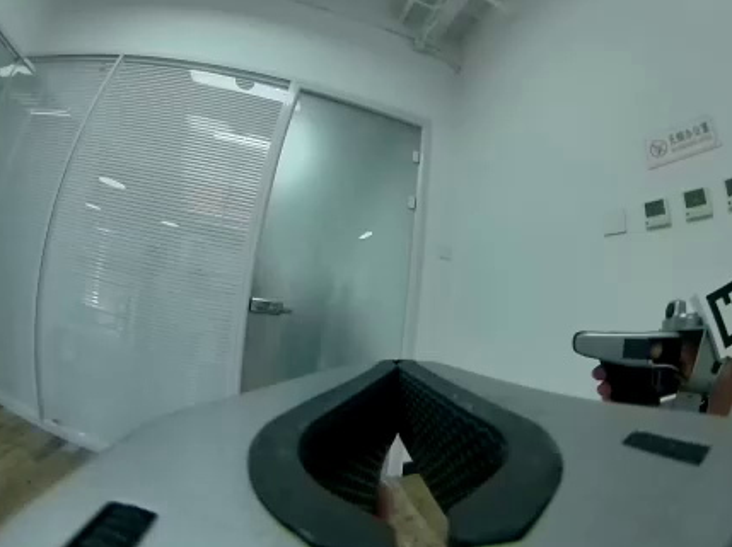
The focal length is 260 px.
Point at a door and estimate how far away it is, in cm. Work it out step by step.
Location: (335, 249)
Edge pixels: (259, 239), (411, 257)
Size in pixels = sqrt((411 - 259)**2 + (257 - 239)**2) = 153 px
Actual size ~ 84.3 cm
Distance = focal length * actual size / size in pixels = 260 * 84.3 / 153 = 143.3 cm
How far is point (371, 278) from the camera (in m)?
1.405
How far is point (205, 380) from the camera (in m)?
0.996
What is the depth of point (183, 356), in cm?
97.3
